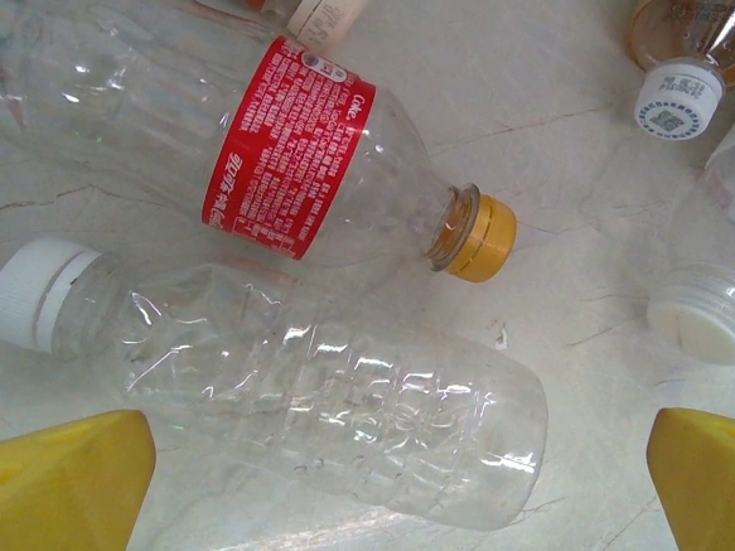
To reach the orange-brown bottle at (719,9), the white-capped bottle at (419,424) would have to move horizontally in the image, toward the right.
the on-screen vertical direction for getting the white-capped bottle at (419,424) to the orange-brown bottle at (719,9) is up
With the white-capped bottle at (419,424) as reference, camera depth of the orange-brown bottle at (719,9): farther.
